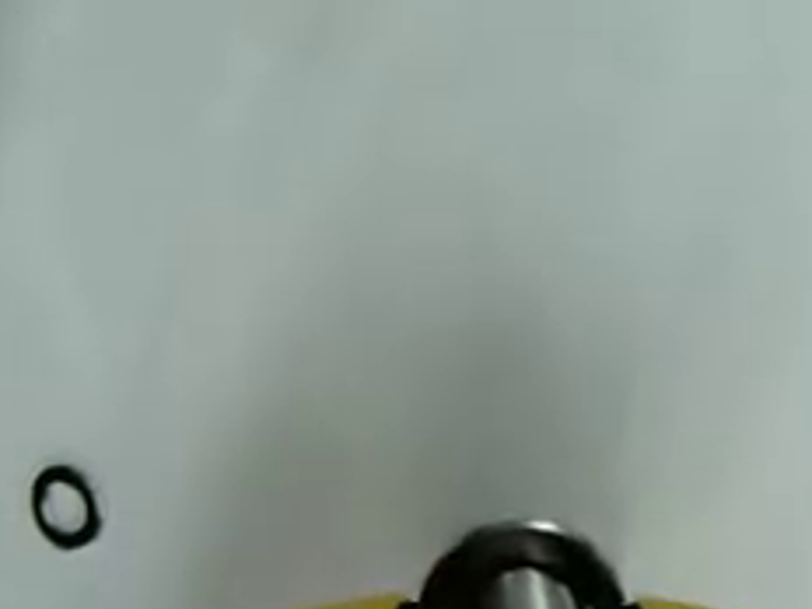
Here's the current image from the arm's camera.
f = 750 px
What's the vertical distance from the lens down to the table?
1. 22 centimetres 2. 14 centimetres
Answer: 2.
